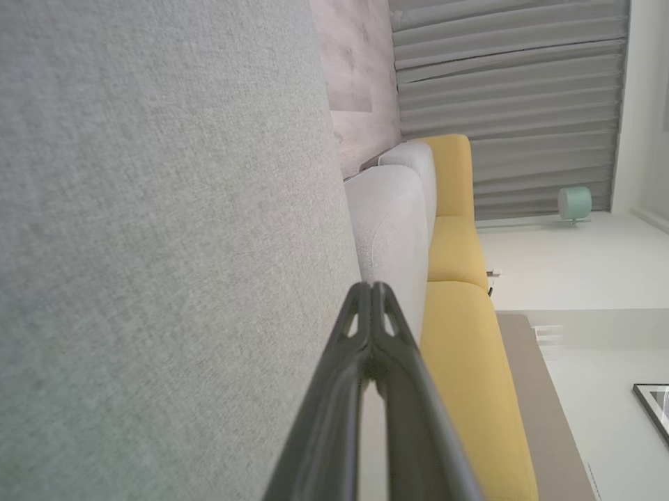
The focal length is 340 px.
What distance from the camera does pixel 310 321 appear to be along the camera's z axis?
0.805ft

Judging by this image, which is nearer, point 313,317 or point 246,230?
point 246,230

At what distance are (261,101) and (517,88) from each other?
3.625m

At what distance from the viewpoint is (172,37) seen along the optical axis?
0.496ft

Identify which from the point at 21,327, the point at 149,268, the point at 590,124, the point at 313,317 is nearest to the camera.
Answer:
the point at 21,327

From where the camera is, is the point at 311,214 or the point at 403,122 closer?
the point at 311,214

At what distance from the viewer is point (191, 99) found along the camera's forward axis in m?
0.158

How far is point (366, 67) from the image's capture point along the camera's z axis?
2140 mm

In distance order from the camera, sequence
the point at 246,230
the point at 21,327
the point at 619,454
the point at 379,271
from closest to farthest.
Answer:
the point at 21,327 → the point at 246,230 → the point at 379,271 → the point at 619,454

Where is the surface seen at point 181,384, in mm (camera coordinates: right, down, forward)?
(-61, 54, 139)

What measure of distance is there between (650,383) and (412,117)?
9.482 feet

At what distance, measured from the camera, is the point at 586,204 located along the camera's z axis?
2.713 meters

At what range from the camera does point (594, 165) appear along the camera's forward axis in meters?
3.048

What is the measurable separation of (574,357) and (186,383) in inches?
87.12

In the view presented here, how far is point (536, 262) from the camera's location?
7.791 feet

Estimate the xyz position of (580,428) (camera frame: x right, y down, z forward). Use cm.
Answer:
(108.4, 79.1, 134.4)

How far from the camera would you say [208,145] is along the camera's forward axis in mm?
164

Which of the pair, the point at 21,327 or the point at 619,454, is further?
the point at 619,454

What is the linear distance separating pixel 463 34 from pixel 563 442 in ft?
10.920

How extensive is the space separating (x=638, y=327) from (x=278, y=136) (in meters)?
2.292

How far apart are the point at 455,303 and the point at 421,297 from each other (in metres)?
0.419

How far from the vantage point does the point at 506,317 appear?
1831 mm

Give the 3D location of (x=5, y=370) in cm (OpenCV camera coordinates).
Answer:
(-8.5, 3.1, 9.1)
